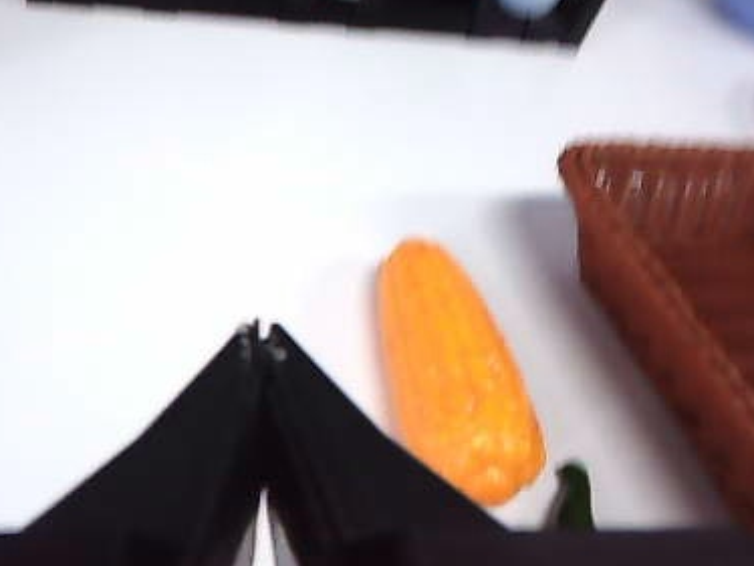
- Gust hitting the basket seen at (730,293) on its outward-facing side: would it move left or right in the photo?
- left
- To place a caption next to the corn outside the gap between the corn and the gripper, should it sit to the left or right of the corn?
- right
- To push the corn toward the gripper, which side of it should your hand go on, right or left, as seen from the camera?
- right
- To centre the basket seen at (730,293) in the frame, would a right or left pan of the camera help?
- right
